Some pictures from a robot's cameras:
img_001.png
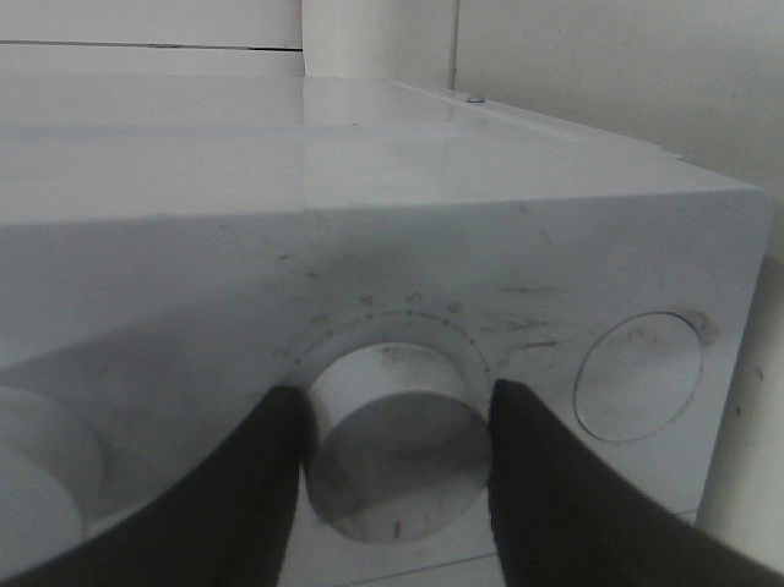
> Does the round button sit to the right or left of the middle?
Right
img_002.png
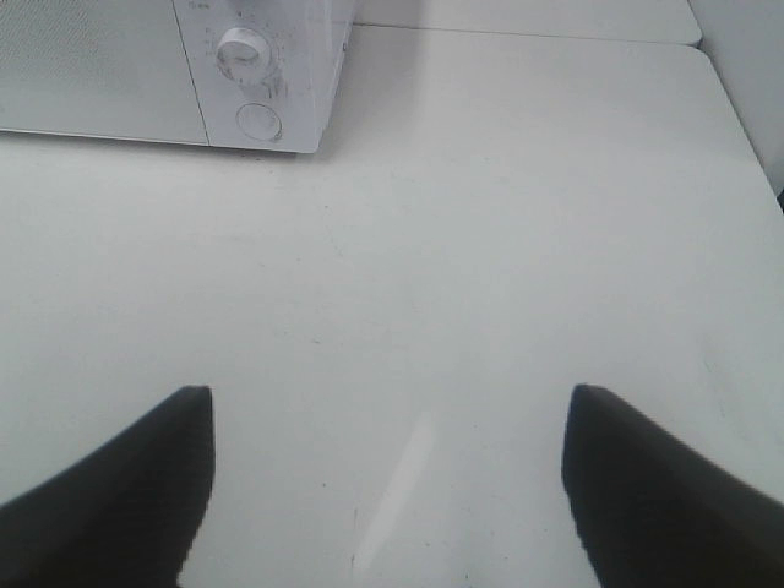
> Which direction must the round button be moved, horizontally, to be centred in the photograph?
Right
